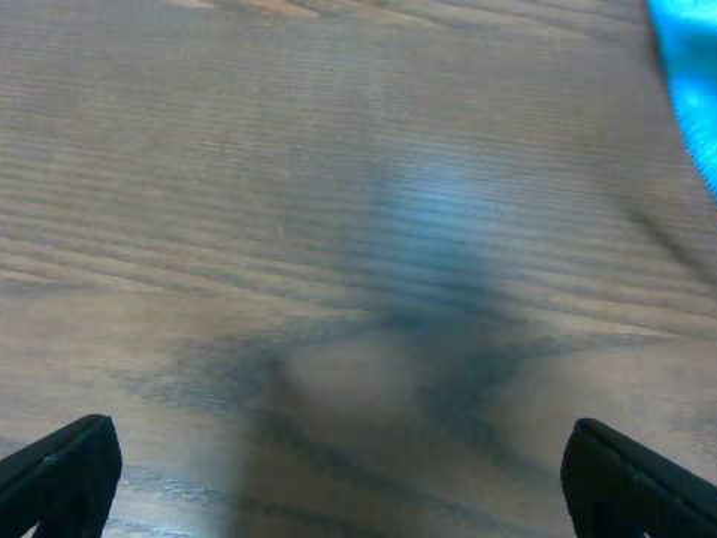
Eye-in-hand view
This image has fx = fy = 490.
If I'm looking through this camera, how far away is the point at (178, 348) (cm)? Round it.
I'd say 20 cm.
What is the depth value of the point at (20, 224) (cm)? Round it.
The camera is 22 cm from the point at (20, 224).
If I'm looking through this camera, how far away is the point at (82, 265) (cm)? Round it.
Its depth is about 21 cm.
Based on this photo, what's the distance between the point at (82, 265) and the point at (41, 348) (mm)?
Around 39 mm.
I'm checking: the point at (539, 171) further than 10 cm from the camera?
Yes
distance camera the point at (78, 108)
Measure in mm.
245 mm or so.
